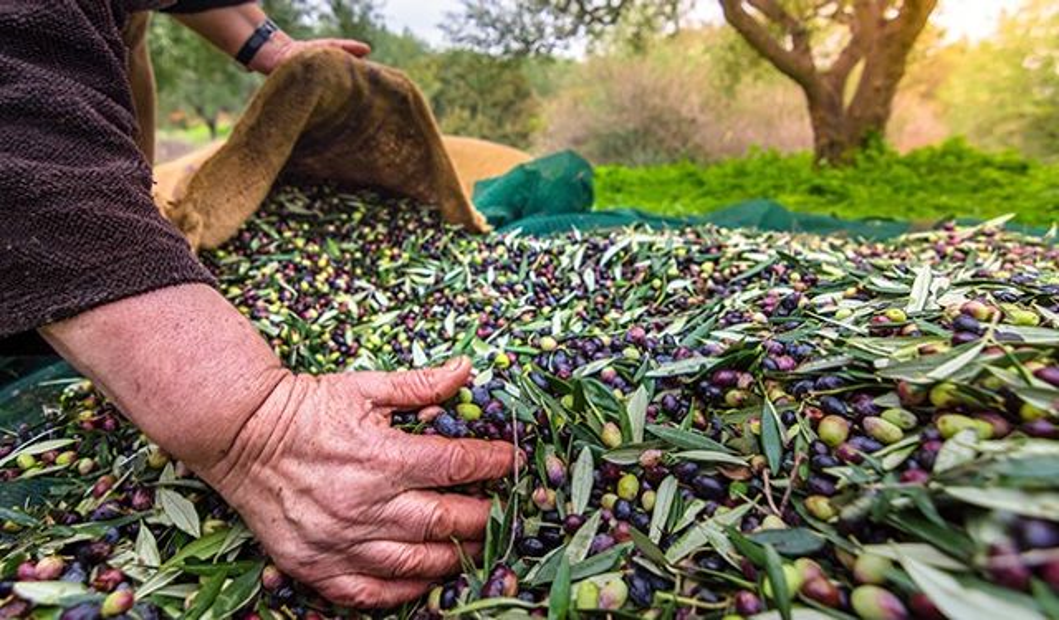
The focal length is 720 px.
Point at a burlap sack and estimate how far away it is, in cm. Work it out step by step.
Pixel: (315, 143)
Edges: (139, 139), (527, 156)
Size in the image = √((527 - 139)² + (156 - 139)²) = 388 px
Physical size ≈ 65.0 cm
Depth = focal length × physical size / size in the image = 720 × 65.0 / 388 = 120.6 cm
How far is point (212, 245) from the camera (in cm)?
110.6
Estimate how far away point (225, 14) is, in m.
1.232
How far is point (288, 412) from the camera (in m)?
0.588
